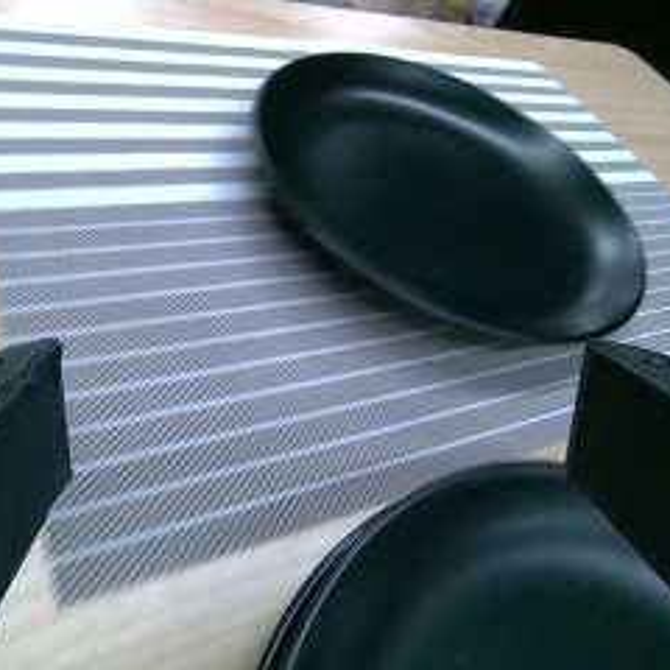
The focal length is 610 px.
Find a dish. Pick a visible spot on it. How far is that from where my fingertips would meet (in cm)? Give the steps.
Where the fingertips would meet: pixel (317, 375), depth ≈ 11.4 cm
Dish: pixel (436, 191), depth ≈ 32.8 cm
Forward = object depth - fingertip depth = 32.8 - 11.4 = 21.4 cm
Right of the fingertips ≈ 8.3 cm
Down from the fingertips ≈ -8.6 cm
Distance = sqrt(forward^2 + right^2 + down^2) = sqrt(21.4^2 + 8.3^2 + (-8.6)^2) = 24.5 cm
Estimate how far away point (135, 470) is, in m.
0.191
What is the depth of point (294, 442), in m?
0.215
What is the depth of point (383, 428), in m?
0.231
